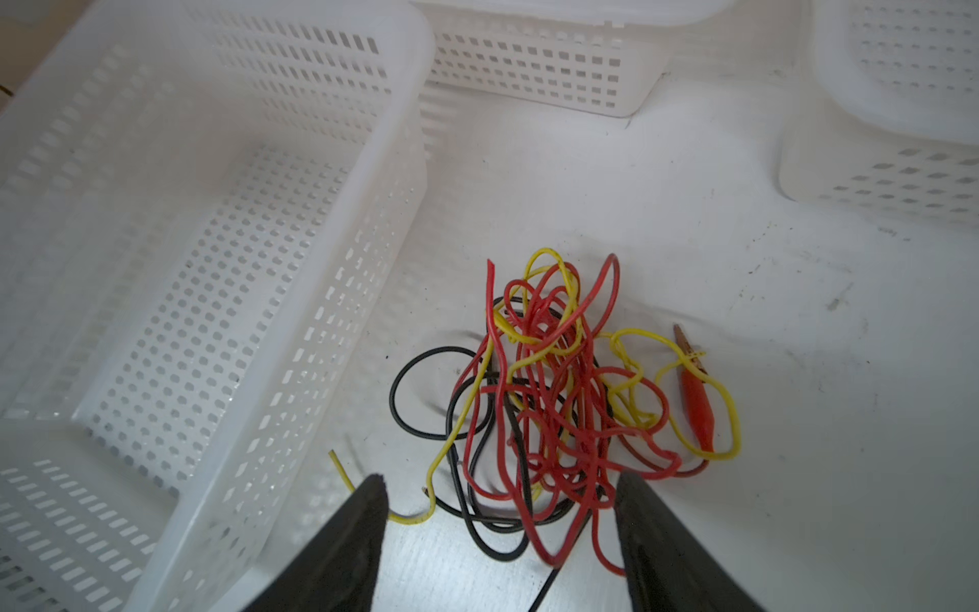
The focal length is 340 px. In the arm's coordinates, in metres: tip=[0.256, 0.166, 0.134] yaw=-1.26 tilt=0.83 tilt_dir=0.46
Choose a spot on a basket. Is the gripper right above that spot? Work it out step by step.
Basket: at (212, 156)
Where the gripper would land: (525, 463)
Gap right in the image ~ -0.268 m
Gap up in the image ~ 0.228 m
Image right, in the arm's axes = (cos(yaw), sin(yaw)) = (cos(-1.26), sin(-1.26)) = (0.306, -0.952)
Image up, in the arm's axes = (-sin(yaw), cos(yaw)) = (0.952, 0.306)
Move = gap right * image right + gap up * image up = -0.268 * (0.306, -0.952) + 0.228 * (0.952, 0.306) = (0.135, 0.325) m
Target = tip + move = (0.256, 0.166) + (0.135, 0.325) = (0.391, 0.491) m
Distance to move = sqrt(0.135**2 + 0.325**2) = 0.352 m
Lined up (within 0.02 m)? 0.352 >= 0.02, so no
